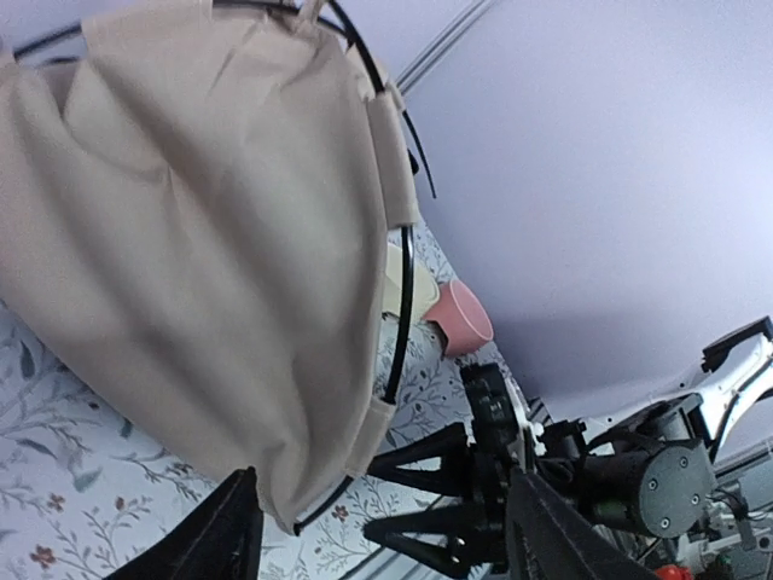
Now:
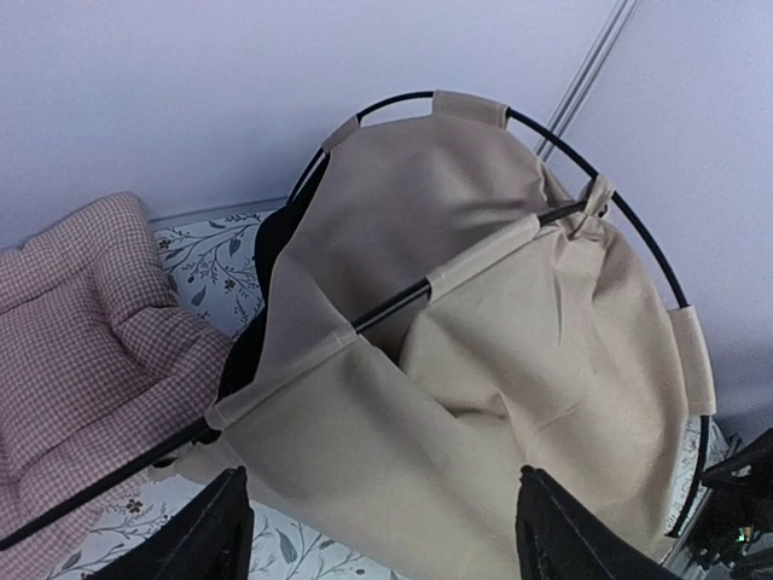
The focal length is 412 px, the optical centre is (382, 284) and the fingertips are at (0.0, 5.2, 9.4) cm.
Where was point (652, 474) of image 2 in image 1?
[353, 306]
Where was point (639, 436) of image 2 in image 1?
[325, 242]
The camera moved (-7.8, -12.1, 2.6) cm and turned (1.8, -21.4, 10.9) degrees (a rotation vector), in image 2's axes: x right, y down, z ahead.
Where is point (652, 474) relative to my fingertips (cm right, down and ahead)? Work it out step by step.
Same point in image 1: (353, 306)
Lens distortion: too large to triangulate
Estimated depth ≈ 21.4 cm
Right of the camera ≈ 18.0 cm
Down from the camera ≈ 12.6 cm
From the fingertips = (right, down, depth) - fingertips = (18.0, 12.6, 21.4) - (0.0, 5.2, 9.4) = (18.0, 7.4, 12.0) cm
If I closed now, would that point be between the fingertips? no
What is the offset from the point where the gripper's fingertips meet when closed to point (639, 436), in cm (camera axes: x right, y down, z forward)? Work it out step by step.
Same point in image 1: (325, 242)
Lens distortion: too large to triangulate
Estimated depth ≈ 21.0 cm
Right of the camera ≈ 15.9 cm
Down from the camera ≈ 9.4 cm
From the fingertips = (right, down, depth) - fingertips = (15.9, 9.4, 21.0) - (0.0, 5.2, 9.4) = (15.9, 4.2, 11.6) cm
If I closed now, would that point be between the fingertips? no
